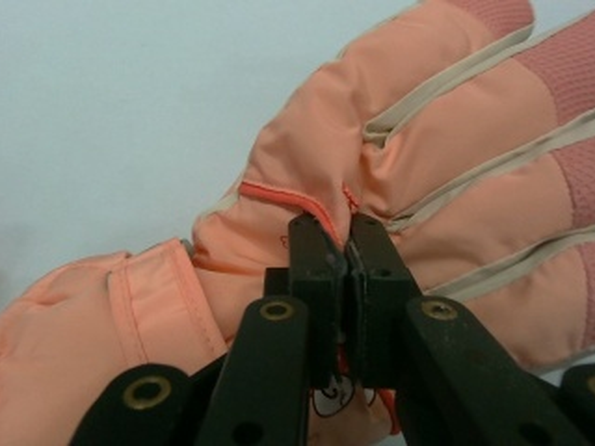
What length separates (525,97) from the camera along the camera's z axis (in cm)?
11.7

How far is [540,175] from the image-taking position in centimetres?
11.1

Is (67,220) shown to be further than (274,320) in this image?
Yes

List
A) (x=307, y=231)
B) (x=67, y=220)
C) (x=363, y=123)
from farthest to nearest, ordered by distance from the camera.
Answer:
1. (x=67, y=220)
2. (x=363, y=123)
3. (x=307, y=231)

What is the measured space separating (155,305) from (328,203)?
0.169 feet

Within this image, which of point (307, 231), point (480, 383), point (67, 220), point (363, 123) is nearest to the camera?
point (480, 383)

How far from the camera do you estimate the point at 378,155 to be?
128 mm

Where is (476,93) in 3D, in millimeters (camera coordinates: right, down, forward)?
(54, -39, 121)

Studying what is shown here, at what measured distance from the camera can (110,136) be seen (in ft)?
0.657

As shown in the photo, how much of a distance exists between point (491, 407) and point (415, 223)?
0.265 feet

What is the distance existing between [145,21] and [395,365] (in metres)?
0.236

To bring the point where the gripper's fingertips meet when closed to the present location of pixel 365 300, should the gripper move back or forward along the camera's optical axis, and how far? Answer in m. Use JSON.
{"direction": "back", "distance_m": 0.034}

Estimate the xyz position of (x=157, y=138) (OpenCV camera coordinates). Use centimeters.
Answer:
(-6.8, -4.1, 19.6)

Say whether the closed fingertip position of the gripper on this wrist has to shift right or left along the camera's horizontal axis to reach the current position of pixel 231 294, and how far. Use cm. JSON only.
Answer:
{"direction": "left", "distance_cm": 2.7}

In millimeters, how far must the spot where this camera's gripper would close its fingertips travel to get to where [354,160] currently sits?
27

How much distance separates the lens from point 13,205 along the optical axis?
0.626 feet

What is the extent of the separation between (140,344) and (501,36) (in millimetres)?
141

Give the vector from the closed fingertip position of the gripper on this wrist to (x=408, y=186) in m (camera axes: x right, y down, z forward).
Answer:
(0.025, -0.018, 0.011)

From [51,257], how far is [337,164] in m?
0.140

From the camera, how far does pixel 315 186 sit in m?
0.114

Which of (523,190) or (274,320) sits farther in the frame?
(523,190)

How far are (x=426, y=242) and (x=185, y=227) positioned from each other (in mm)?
104

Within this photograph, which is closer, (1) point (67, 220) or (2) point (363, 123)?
(2) point (363, 123)

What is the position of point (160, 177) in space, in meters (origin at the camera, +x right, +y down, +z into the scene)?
(-0.063, -0.021, 0.187)

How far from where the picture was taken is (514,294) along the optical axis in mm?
109

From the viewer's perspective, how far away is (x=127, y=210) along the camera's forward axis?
18.2 cm

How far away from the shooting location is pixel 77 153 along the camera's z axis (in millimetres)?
199
